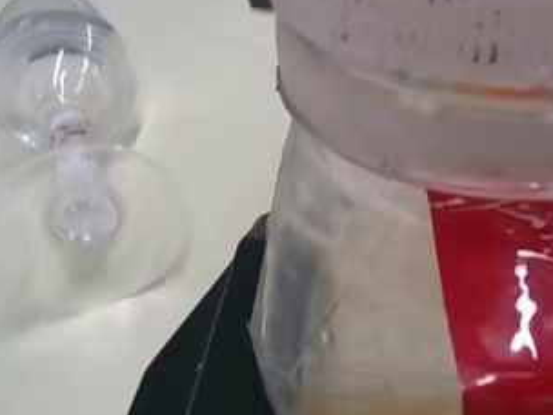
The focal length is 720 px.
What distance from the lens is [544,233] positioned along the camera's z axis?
57 millimetres

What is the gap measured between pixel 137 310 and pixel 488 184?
0.24 metres

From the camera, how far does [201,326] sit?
0.07m

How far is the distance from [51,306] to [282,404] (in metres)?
0.25

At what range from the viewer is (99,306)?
0.29 m

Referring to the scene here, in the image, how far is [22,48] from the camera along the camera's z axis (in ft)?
1.12

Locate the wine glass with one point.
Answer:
[73, 126]

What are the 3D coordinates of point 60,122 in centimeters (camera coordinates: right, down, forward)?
(-9.3, -3.8, 33.5)

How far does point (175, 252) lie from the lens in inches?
12.08

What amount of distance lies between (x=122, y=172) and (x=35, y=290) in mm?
74

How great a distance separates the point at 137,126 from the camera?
1.276 ft

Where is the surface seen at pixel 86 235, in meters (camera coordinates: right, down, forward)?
(-0.078, 0.011, 0.324)

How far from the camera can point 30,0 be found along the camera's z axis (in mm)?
365

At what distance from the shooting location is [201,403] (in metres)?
0.07
